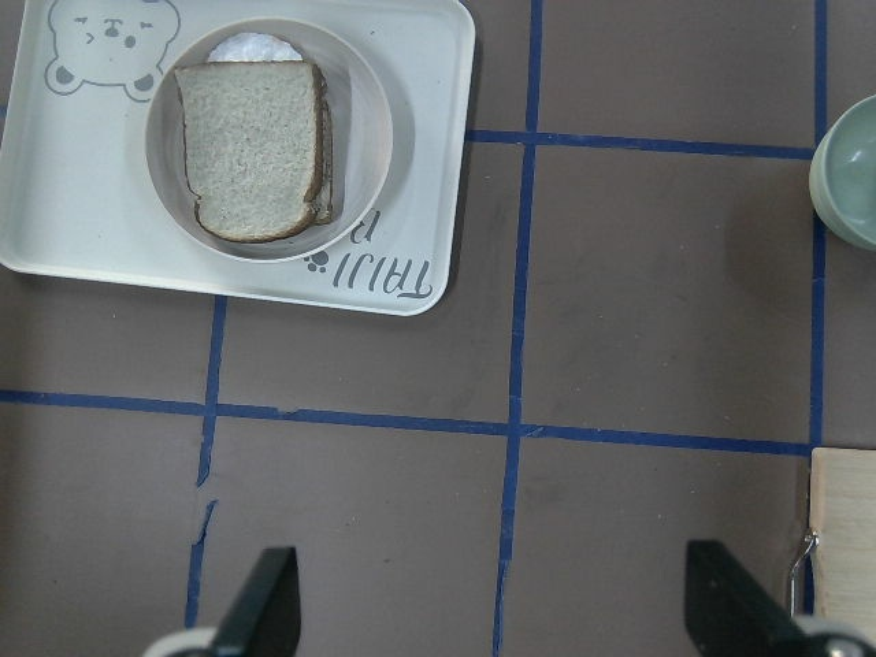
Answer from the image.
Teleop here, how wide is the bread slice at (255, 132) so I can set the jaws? I'd put it at 10.5cm.
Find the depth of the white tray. About 53.0cm.
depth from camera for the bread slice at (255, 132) About 48.4cm from the camera.
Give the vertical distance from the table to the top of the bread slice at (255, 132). It reaches 4.9cm.
